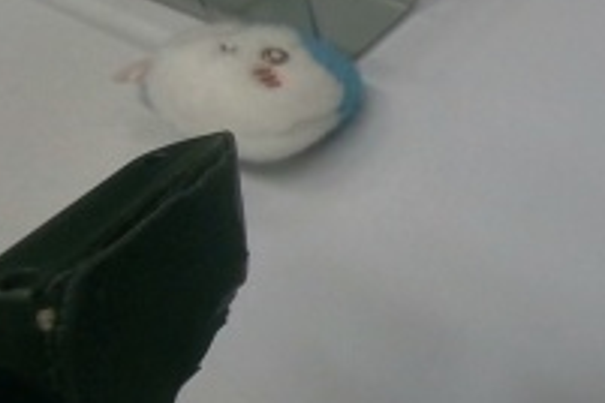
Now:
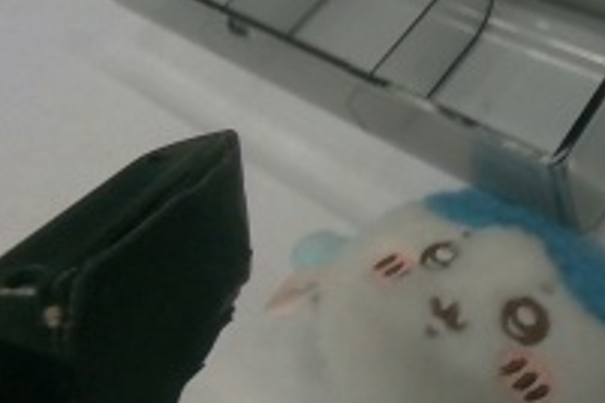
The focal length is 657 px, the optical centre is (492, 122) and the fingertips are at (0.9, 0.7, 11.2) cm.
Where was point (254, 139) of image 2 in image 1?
[118, 25]
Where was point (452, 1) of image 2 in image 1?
out of view
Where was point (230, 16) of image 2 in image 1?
out of view
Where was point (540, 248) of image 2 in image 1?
[293, 33]
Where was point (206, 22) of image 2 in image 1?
out of view
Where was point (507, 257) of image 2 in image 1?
[271, 33]
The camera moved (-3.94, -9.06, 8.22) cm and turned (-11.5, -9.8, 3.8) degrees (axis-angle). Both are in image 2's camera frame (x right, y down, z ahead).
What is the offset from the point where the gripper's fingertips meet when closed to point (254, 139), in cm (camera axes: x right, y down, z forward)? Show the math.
In image 1: (118, 25)
Lens distortion: small
Corrected for the turn = (118, 25) rotated by (11.5, 9.8, -3.8) degrees = (232, -81)
Shift in y = -81 - 139 = -220 px
Pixels from centre = -81 - 122 = -203 px
Depth = (focal length * move down - pixels from centre * move ahead) / shift = (657 * (-9.06) - (-203) * 8.22) / (-220) = (-5952.42 - (-1668.66)) / (-220) = -4283.76 / (-220) = 19.5 cm
Right of the camera = (x - centre x) * depth / focal length = (254 - 492) * 19.5 / 657 = -7.1 cm
Down from the camera = (y - centre y) * depth / focal length = (139 - 122) * 19.5 / 657 = 0.5 cm
From the fingertips = (right, down, depth) - fingertips = (-7.1, 0.5, 19.5) - (0.9, 0.7, 11.2) = (-8.0, -0.2, 8.3) cm
Between the fingers? no
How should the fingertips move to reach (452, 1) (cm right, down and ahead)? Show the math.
In image 1: out of view, so can't triangulate
Estimated depth: about 18.5 cm
Right of the camera = (x - centre x) * depth / focal length = (452 - 492) * 18.5 / 657 = -1.1 cm
Down from the camera = (y - centre y) * depth / focal length = (1 - 122) * 18.5 / 657 = -3.4 cm
From the fingertips = (right, down, depth) - fingertips = (-1.1, -3.4, 18.5) - (0.9, 0.7, 11.2) = (-2.0, -4.1, 7.3) cm
Between the fingers? no
